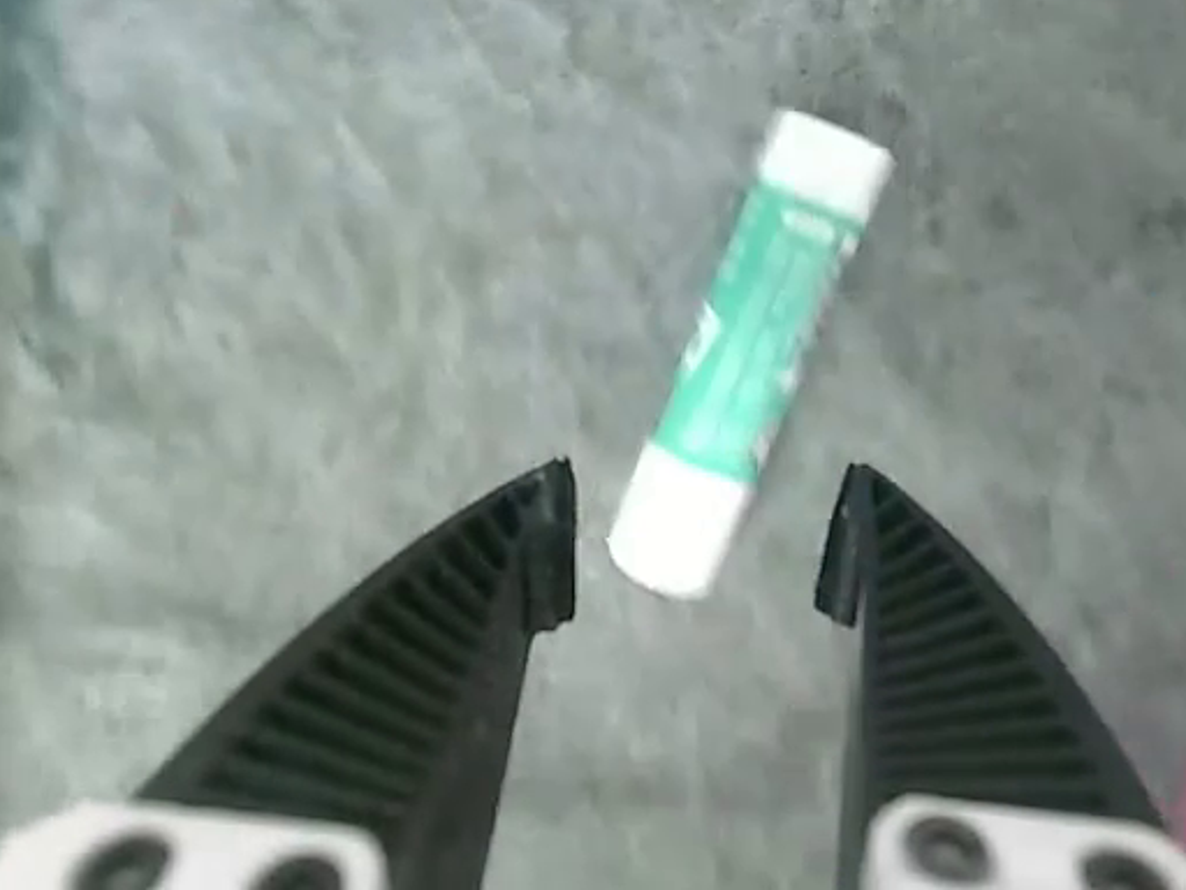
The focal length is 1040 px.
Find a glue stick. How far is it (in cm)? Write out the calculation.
Pixel: (751, 346)
Edges: (643, 584), (838, 128)
Span in pixels = sqrt((838 - 643)^2 + (584 - 128)^2) = 496 px
Actual span: about 9.2 cm
Distance from the camera = focal length * actual span / span in pixels = 1040 * 9.2 / 496 = 19.3 cm
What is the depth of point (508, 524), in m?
0.12
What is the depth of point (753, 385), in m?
0.19
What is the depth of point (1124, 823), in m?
0.08
